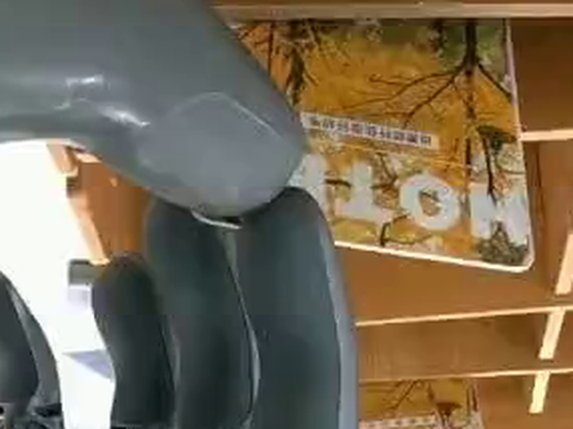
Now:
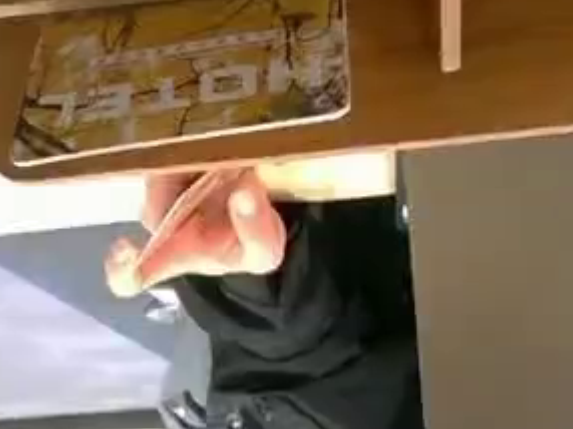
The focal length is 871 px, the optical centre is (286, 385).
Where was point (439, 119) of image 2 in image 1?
out of view
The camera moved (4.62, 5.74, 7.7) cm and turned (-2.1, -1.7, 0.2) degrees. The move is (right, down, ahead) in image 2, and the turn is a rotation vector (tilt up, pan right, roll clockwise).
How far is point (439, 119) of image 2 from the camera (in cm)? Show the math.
Match in image 1: out of view, so can't triangulate
Depth by eye ≈ 16.5 cm
